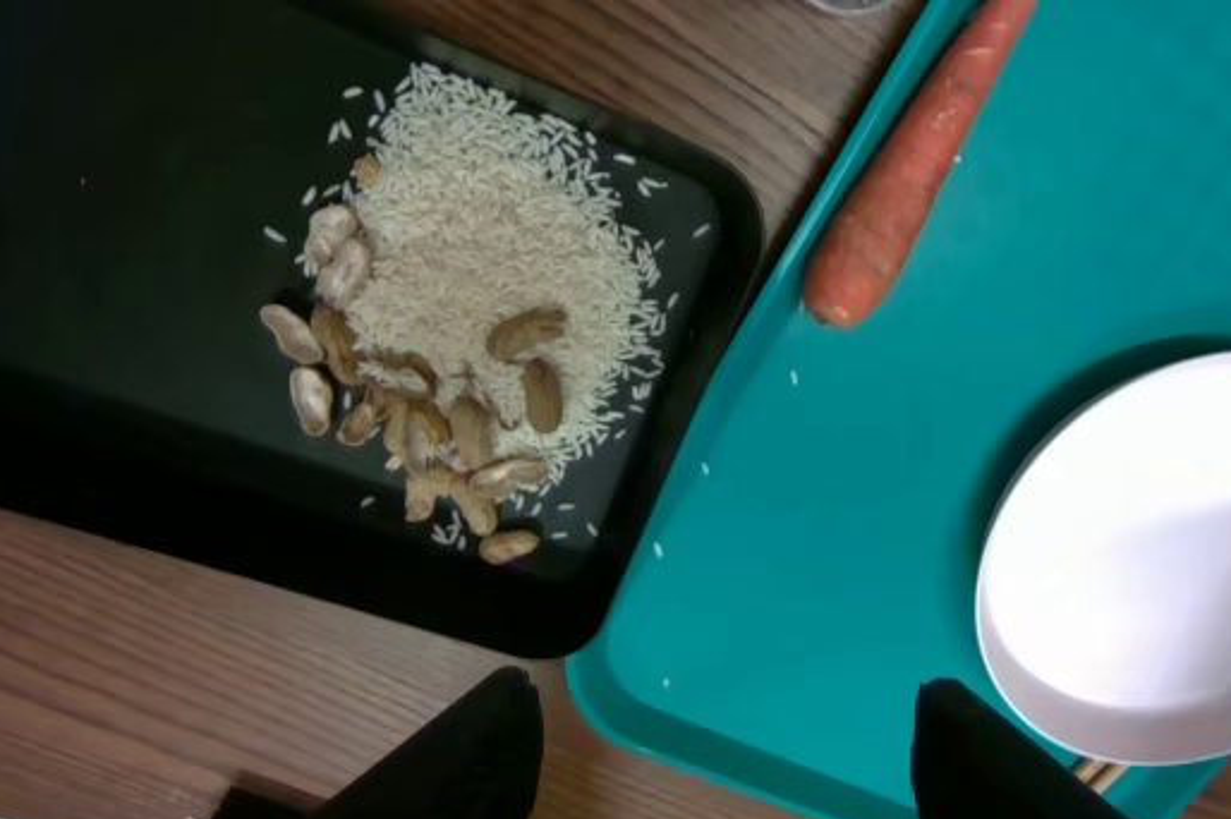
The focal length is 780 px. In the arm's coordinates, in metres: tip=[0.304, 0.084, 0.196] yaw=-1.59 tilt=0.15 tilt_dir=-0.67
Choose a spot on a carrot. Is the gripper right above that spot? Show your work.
Carrot: at (880, 219)
Going straight down, the gripper lands at: (677, 346)
Gap right in the picture ≈ 0.065 m
Gap up in the picture ≈ 0.046 m
Picture right, in the arm's axes = (cos(yaw), sin(yaw)) = (cos(-1.59), sin(-1.59)) = (-0.019, -1.000)
Picture up, in the arm's axes = (-sin(yaw), cos(yaw)) = (1.000, -0.019)
Move = gap right * picture right + gap up * picture up = 0.065 * (-0.019, -1.000) + 0.046 * (1.000, -0.019) = (0.045, -0.066) m
Target = tip + move = (0.304, 0.084) + (0.045, -0.066) = (0.349, 0.018) m
Length of the move = sqrt(0.045^2 + (-0.066)^2) = 0.080 m
Lined up (within 0.02 m)? 0.080 >= 0.02, so no
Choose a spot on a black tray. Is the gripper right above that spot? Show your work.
Black tray: at (149, 106)
Going straight down, the gripper lands at: (677, 346)
Gap right in the picture ≈ -0.166 m
Gap up in the picture ≈ 0.078 m
Picture right, in the arm's axes = (cos(yaw), sin(yaw)) = (cos(-1.59), sin(-1.59)) = (-0.019, -1.000)
Picture up, in the arm's axes = (-sin(yaw), cos(yaw)) = (1.000, -0.019)
Move = gap right * picture right + gap up * picture up = -0.166 * (-0.019, -1.000) + 0.078 * (1.000, -0.019) = (0.081, 0.165) m
Target = tip + move = (0.304, 0.084) + (0.081, 0.165) = (0.385, 0.249) m
Length of the move = sqrt(0.081^2 + 0.165^2) = 0.184 m
Lined up (within 0.02 m)? 0.184 >= 0.02, so no
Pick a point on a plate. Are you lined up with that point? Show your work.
Plate: at (1210, 542)
Going straight down, the gripper lands at: (677, 346)
Gap right in the picture ≈ 0.228 m
Gap up in the picture ≈ -0.088 m
Picture right, in the arm's axes = (cos(yaw), sin(yaw)) = (cos(-1.59), sin(-1.59)) = (-0.019, -1.000)
Picture up, in the arm's axes = (-sin(yaw), cos(yaw)) = (1.000, -0.019)
Move = gap right * picture right + gap up * picture up = 0.228 * (-0.019, -1.000) + (-0.088) * (1.000, -0.019) = (-0.092, -0.226) m
Target = tip + move = (0.304, 0.084) + (-0.092, -0.226) = (0.212, -0.142) m
Length of the move = sqrt((-0.092)^2 + (-0.226)^2) = 0.244 m
Lined up (within 0.02 m)? 0.244 >= 0.02, so no
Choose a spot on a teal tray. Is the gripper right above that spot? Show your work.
Teal tray: at (1220, 192)
Going straight down, the gripper lands at: (677, 346)
Gap right in the picture ≈ 0.196 m
Gap up in the picture ≈ 0.056 m
Picture right, in the arm's axes = (cos(yaw), sin(yaw)) = (cos(-1.59), sin(-1.59)) = (-0.019, -1.000)
Picture up, in the arm's axes = (-sin(yaw), cos(yaw)) = (1.000, -0.019)
Move = gap right * picture right + gap up * picture up = 0.196 * (-0.019, -1.000) + 0.056 * (1.000, -0.019) = (0.052, -0.197) m
Target = tip + move = (0.304, 0.084) + (0.052, -0.197) = (0.356, -0.113) m
Length of the move = sqrt(0.052^2 + (-0.197)^2) = 0.204 m
Lined up (within 0.02 m)? 0.204 >= 0.02, so no
